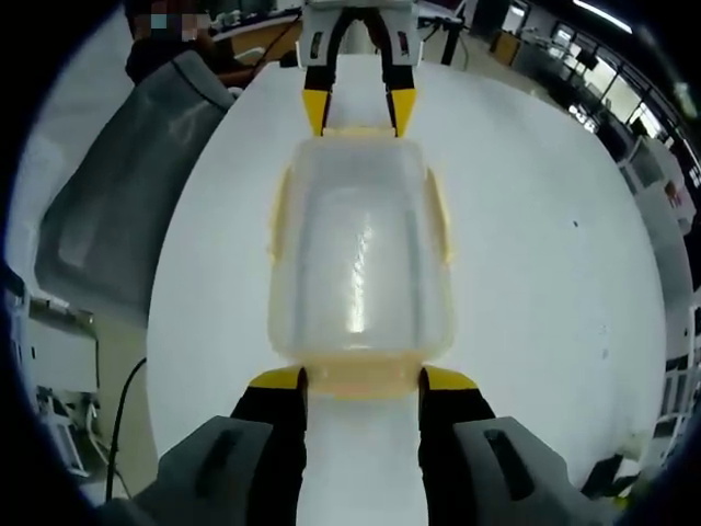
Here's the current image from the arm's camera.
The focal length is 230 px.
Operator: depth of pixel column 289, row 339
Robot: Estimated at 0.180 meters.
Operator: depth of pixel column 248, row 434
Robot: Estimated at 0.050 meters.
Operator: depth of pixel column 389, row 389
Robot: Estimated at 0.113 meters.
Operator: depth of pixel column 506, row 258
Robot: Estimated at 0.217 meters.
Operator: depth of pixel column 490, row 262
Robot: Estimated at 0.215 meters.
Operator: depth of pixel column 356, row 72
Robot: Estimated at 0.354 meters.
